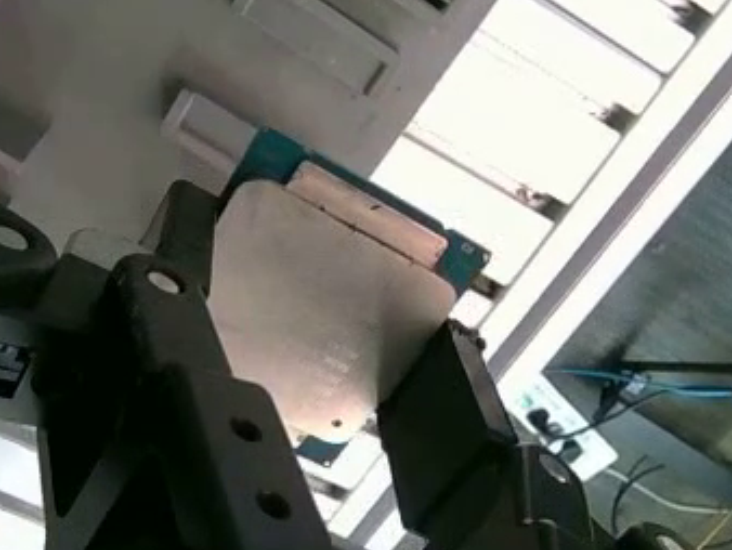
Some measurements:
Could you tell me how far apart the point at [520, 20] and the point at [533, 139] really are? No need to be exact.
approx 4 cm
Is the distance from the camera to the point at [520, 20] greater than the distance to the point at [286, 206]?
Yes
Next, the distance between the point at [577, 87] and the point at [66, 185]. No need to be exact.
About 19 cm apart.
